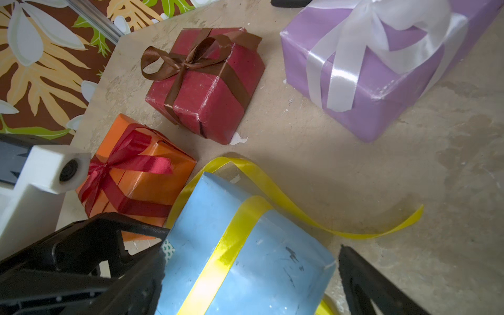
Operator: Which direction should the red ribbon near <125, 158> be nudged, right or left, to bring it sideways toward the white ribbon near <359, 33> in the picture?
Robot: right
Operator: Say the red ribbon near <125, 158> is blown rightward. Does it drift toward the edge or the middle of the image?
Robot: the middle
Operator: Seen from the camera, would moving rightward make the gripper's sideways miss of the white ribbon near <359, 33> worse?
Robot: no
